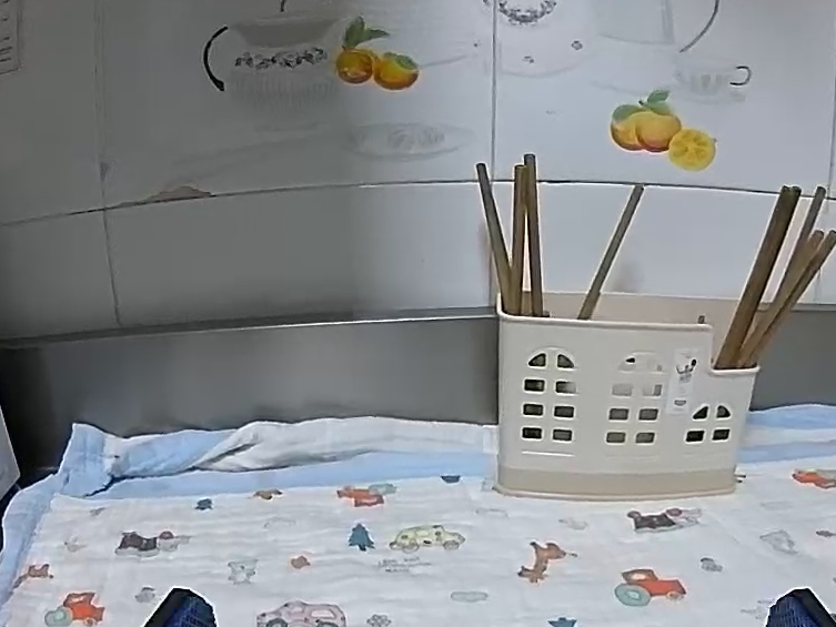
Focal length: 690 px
Of right or left, which half of the picture contains the cream plastic utensil holder at (615, 407)?
right
A card covers exactly one half of the image, right or left. Which half must it be if the cream plastic utensil holder at (615, 407) is showing?
left
